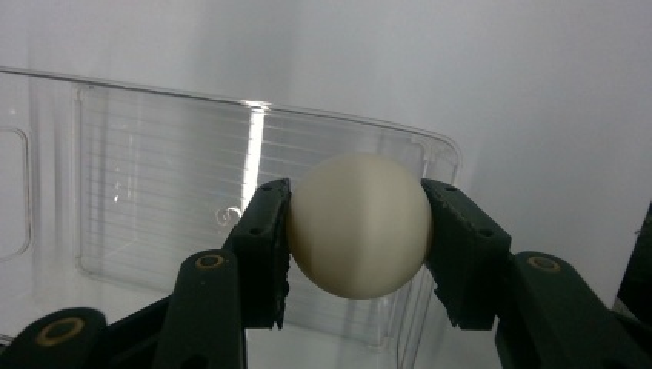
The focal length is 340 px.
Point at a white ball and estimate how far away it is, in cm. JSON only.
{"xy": [360, 219], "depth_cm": 8.2}
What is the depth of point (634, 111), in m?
0.186
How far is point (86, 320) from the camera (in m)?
0.054
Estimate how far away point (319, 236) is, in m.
0.085
